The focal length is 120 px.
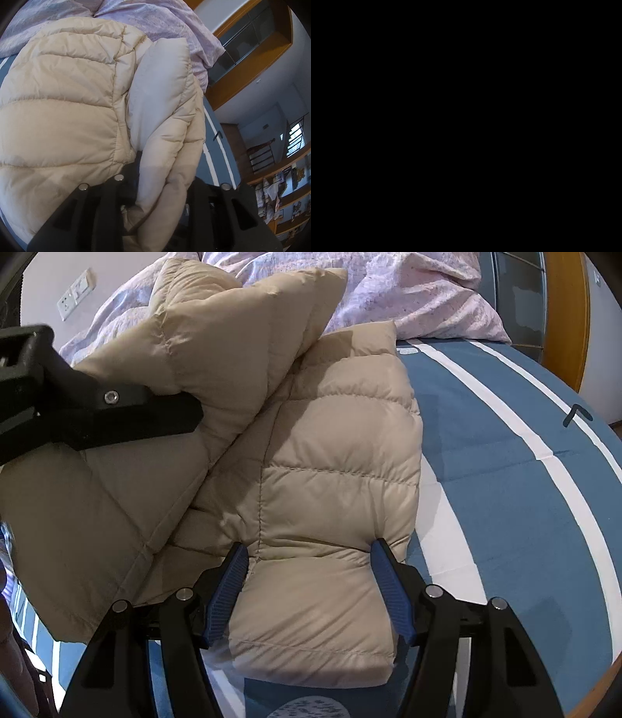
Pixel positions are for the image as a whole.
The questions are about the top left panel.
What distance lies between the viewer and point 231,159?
0.405 m

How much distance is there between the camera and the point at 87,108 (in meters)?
0.112

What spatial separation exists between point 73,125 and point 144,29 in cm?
33.1

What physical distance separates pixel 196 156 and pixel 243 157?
3708 millimetres

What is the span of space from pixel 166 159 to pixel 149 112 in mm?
40

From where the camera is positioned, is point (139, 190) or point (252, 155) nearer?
point (139, 190)

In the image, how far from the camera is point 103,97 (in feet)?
0.406

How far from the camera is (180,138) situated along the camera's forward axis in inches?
3.40

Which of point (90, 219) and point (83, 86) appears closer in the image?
point (90, 219)

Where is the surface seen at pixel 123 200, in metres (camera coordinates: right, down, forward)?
(-0.020, 0.047, 0.064)

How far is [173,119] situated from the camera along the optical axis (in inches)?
3.48

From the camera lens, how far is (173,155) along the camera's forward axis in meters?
0.083

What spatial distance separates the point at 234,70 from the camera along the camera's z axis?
116.6 cm

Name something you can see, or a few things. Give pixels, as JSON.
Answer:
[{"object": "wooden-framed glass cabinet", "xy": [252, 48]}]

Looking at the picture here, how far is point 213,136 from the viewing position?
396 mm

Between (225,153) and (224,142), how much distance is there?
0.053m

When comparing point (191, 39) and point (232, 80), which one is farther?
point (232, 80)

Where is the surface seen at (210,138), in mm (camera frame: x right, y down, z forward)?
(186, 41, 373)
